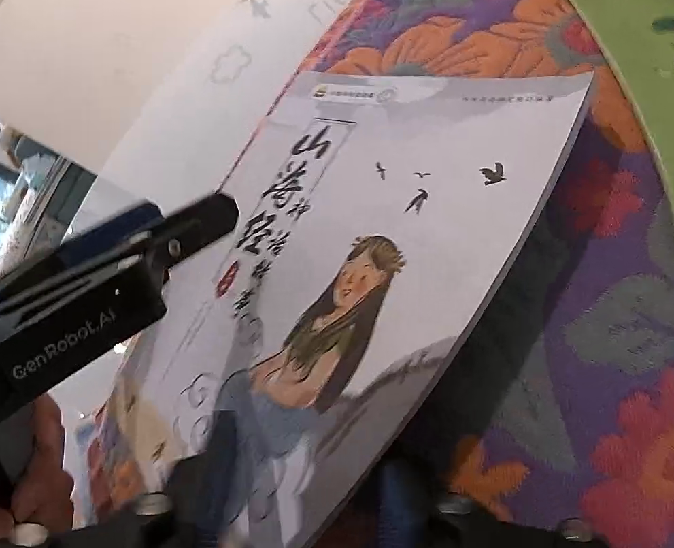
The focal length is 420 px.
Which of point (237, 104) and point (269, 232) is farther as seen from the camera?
point (237, 104)

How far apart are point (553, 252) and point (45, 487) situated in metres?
0.20

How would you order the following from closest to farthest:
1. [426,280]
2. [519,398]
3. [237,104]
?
[519,398] < [426,280] < [237,104]

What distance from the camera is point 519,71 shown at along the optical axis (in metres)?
0.14

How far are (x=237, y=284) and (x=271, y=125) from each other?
0.11 meters

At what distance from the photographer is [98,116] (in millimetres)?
1121

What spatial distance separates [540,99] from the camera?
4.96 inches

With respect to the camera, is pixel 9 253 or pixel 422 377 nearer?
pixel 422 377

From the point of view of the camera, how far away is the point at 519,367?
103 millimetres

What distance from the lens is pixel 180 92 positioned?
0.41m

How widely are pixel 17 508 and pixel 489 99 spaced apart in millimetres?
235

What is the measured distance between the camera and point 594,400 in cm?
8.8

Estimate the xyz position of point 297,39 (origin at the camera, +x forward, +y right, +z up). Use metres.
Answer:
(0.291, -0.027, 0.185)

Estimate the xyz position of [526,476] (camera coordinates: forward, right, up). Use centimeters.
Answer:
(9.0, 4.9, -4.9)

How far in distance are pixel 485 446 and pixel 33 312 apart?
0.408ft

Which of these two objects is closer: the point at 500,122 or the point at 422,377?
the point at 422,377

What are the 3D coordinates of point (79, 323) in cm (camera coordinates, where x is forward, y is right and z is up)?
(9.1, -6.5, -1.1)

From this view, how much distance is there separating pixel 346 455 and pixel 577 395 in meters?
0.06

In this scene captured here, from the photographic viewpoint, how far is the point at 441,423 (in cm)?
10.9

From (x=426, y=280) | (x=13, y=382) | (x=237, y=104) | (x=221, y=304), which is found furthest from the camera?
(x=237, y=104)

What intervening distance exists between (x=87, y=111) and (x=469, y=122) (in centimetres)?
134.5

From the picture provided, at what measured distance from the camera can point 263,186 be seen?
0.668ft

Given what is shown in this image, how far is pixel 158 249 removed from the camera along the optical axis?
0.404 feet
